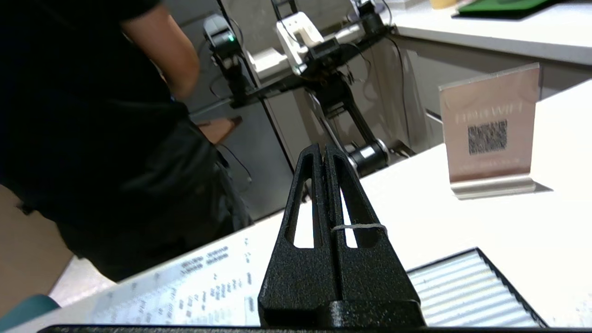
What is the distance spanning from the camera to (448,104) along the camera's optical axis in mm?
367

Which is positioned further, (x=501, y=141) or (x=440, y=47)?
(x=440, y=47)

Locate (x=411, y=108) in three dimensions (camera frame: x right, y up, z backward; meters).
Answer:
(0.570, 0.310, -1.501)

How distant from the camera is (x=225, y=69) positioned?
1178mm

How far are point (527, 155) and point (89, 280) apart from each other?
2.204 m

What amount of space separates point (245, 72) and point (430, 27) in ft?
2.737

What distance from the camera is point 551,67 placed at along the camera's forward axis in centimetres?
73.0

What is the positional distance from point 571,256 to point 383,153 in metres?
0.928

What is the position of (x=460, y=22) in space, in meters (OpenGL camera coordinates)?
(0.559, 0.507, -1.025)

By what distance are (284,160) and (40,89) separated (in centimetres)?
137.4

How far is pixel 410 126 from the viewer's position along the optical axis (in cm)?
158.2

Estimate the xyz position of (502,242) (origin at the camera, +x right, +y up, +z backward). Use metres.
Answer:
(0.236, -0.082, -0.345)

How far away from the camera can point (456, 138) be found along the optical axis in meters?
0.392

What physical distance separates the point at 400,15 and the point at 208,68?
92.8cm

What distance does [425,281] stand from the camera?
17.7cm

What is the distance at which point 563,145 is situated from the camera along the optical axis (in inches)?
17.02

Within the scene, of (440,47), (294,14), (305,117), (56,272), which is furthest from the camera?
(56,272)

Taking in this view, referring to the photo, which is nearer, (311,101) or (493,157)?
(493,157)

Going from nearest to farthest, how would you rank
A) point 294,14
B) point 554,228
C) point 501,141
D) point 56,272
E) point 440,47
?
point 554,228 < point 501,141 < point 440,47 < point 294,14 < point 56,272

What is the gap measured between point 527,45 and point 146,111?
0.896 metres

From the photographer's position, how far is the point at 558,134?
451mm

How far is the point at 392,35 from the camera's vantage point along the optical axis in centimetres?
137.3

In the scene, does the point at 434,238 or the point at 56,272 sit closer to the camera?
the point at 434,238
